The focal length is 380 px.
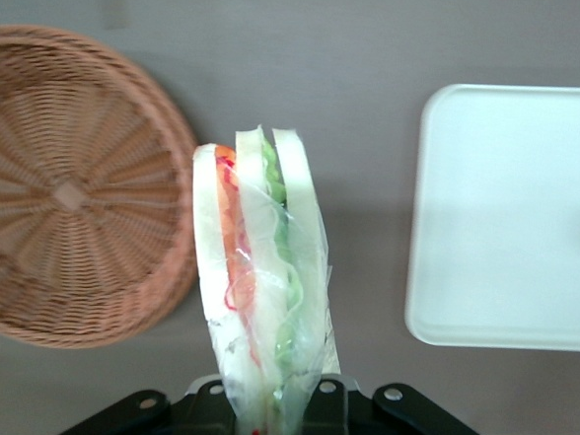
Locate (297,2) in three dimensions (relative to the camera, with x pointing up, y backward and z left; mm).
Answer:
(198, -349, -7)

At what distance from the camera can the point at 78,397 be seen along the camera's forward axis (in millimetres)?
454

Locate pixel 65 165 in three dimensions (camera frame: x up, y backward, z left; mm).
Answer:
(51, -381, 220)

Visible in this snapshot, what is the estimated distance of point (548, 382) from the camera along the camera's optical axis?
0.411 meters

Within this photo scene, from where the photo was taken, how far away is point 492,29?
0.342 meters

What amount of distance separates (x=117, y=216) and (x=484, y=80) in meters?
0.380

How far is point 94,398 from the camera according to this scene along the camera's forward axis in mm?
454

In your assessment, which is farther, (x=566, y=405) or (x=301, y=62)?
(x=566, y=405)

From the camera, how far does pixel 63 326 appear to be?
15.28 inches

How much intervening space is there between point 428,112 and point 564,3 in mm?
150

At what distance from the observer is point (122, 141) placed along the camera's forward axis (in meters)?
0.373

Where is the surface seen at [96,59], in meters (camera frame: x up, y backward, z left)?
(0.129, -0.316, 0.158)

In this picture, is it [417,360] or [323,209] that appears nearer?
[323,209]

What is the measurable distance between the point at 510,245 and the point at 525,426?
8.59 inches

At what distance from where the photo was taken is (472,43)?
345 mm

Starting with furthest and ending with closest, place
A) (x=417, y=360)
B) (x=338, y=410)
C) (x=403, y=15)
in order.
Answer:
(x=417, y=360)
(x=403, y=15)
(x=338, y=410)

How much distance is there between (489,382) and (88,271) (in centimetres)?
45.1

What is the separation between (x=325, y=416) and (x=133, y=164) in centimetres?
34.0

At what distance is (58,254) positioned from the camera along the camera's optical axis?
1.322 ft

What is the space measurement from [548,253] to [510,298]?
0.194ft

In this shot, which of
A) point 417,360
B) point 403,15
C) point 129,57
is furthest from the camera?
point 417,360

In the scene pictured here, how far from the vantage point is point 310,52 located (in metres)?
0.357

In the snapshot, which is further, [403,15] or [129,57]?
[129,57]
